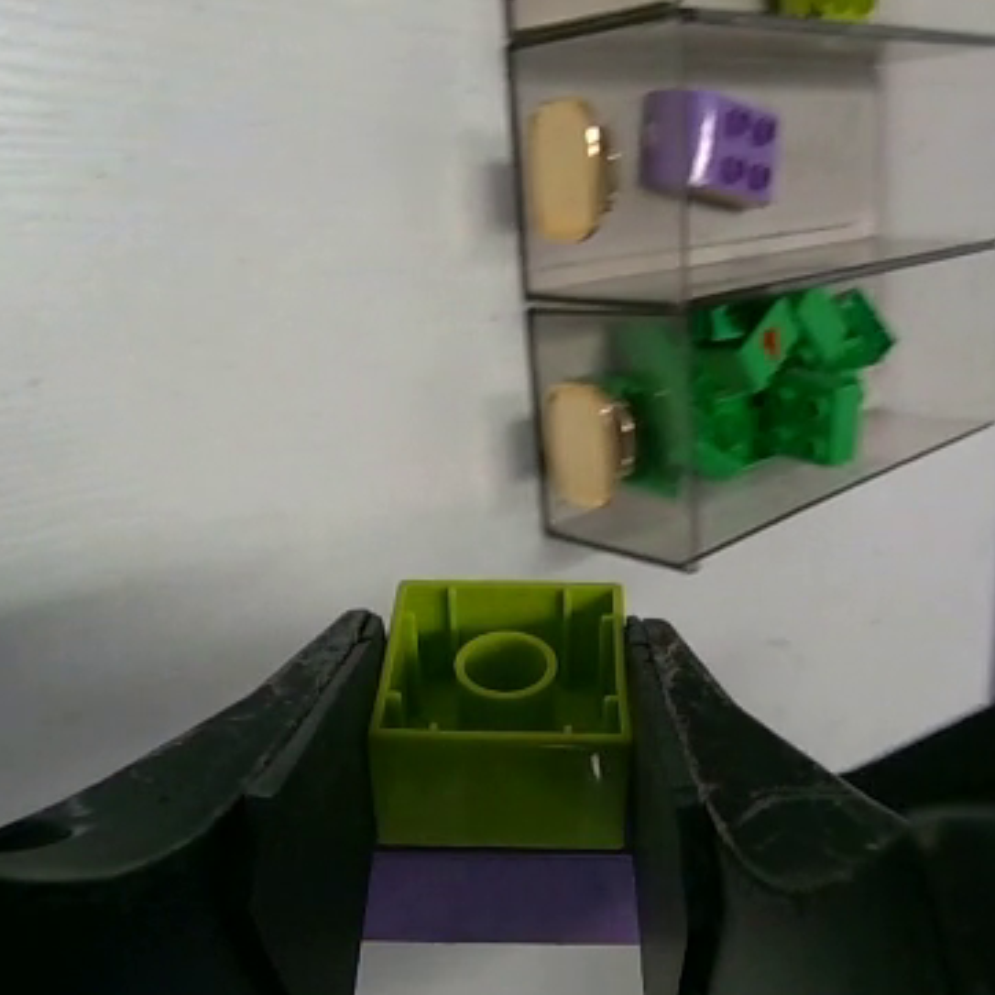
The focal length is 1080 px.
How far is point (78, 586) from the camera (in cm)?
26.5
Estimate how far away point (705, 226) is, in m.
0.409
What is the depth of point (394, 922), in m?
0.145
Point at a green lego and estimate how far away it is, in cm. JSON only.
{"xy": [501, 735], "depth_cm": 12.9}
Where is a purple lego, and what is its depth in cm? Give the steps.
Location: (710, 144)
Opposite edges: (705, 198), (712, 91)
Span in the image = √((712 − 705)² + (198 − 91)²) = 107 px
Real span ≈ 3.6 cm
Distance from the camera = focal length × real span ÷ span in the image = 1080 × 3.6 ÷ 107 = 36.3 cm
